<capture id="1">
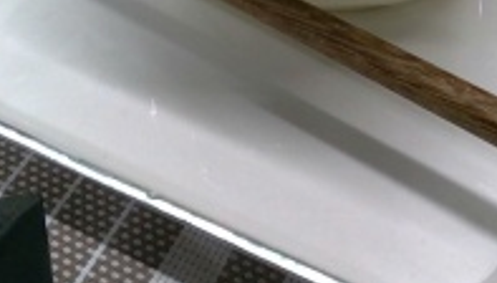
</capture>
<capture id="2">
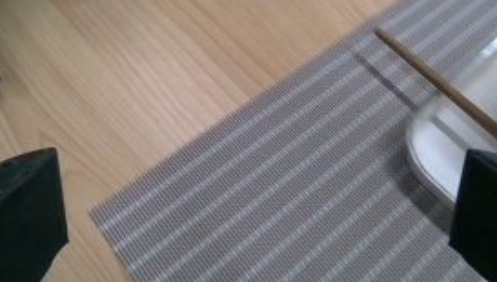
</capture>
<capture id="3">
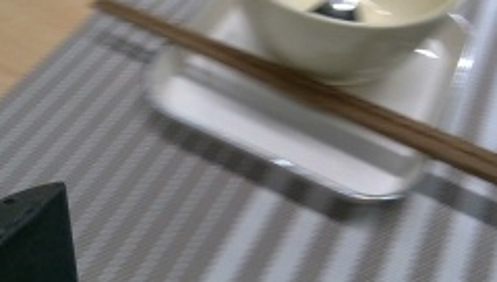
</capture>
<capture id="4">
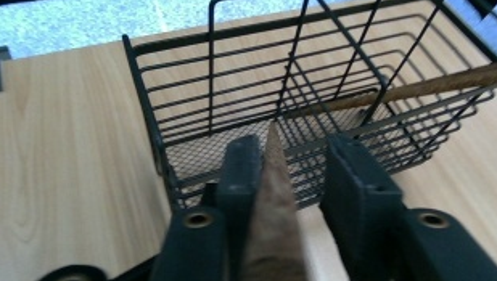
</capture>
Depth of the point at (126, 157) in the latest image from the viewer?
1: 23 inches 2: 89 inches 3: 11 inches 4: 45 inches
3: 11 inches
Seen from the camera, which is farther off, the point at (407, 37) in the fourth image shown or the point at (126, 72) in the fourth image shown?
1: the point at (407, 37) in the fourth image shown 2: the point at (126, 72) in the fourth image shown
1: the point at (407, 37) in the fourth image shown
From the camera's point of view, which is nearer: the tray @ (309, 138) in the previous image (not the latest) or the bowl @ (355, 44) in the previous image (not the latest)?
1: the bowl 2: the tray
1: the bowl
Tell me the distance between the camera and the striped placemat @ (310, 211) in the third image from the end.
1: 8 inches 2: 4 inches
1: 8 inches
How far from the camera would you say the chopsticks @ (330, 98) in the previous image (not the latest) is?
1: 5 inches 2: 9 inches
2: 9 inches
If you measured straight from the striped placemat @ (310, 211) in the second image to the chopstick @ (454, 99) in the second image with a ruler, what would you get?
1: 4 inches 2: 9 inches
1: 4 inches
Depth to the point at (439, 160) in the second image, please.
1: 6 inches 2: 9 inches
2: 9 inches
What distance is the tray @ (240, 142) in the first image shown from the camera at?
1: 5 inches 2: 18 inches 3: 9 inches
1: 5 inches
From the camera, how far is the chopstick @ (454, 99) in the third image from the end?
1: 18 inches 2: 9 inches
2: 9 inches
